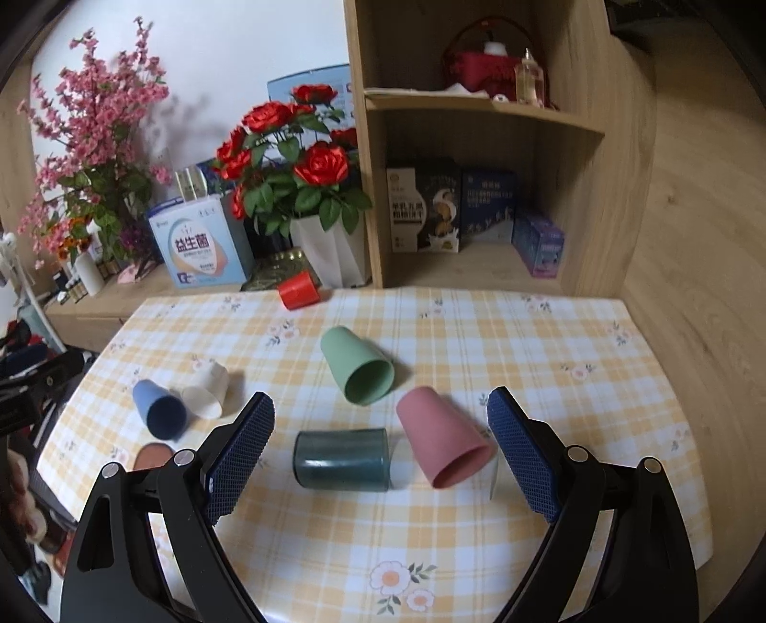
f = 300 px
After a horizontal mirror of the image, is the pink cup seen at column 450, row 451 found to the right or left of the red cup seen at column 299, row 293?
Answer: left
If the photo were rotated 90 degrees clockwise, which would be further right: the teal cup seen at column 328, row 459 or the green cup seen at column 347, row 360?
Answer: the green cup
Suppose both were swapped for identical balls at the same spots. Which ball would appear larger, the pink cup seen at column 450, row 451 or the white flowerpot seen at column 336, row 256?
Answer: the pink cup
Someone behind the camera has a finger on the teal cup seen at column 328, row 459. Should I tell them to slide it right or left to reach the pink cup seen at column 450, row 451?
Answer: right
